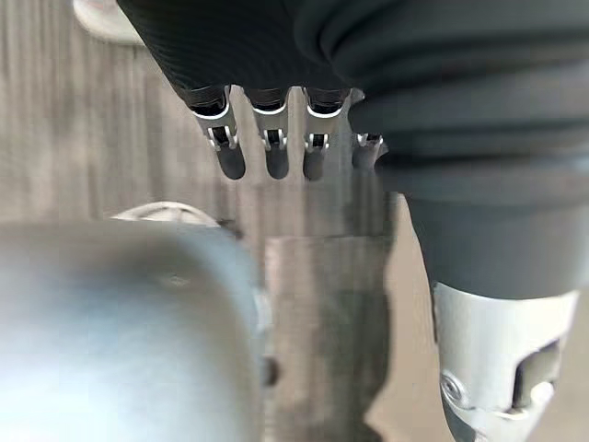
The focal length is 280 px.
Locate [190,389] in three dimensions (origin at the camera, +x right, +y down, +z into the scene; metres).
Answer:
(-0.052, 0.074, 0.130)

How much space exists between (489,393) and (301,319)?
2.151ft

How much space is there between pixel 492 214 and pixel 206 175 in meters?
0.63

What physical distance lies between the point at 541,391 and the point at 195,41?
0.12m

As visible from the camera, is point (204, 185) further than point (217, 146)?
Yes

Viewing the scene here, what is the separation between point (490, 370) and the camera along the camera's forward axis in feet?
0.21

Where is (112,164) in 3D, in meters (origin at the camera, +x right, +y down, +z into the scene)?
(-0.399, -0.137, 0.588)

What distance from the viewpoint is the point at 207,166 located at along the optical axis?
620 mm

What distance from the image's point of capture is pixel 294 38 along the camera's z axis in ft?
0.20

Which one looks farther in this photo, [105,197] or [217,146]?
[105,197]

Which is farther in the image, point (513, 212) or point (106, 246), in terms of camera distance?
point (106, 246)

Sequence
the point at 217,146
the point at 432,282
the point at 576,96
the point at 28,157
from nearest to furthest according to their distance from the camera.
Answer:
the point at 576,96 → the point at 432,282 → the point at 217,146 → the point at 28,157

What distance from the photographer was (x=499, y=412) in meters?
0.07

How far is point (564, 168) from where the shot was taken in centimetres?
4.6

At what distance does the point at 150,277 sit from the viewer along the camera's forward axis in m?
0.15

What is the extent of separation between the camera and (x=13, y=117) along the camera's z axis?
0.54 meters

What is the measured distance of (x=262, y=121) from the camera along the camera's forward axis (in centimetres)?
15.1

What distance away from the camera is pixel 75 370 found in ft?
0.37

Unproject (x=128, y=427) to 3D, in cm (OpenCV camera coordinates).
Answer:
(-6.9, 7.9, 11.1)

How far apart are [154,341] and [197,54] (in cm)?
12.0

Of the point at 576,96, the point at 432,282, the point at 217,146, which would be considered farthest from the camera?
the point at 217,146

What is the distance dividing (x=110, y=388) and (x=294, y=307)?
1.929ft

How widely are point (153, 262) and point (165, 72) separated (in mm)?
109
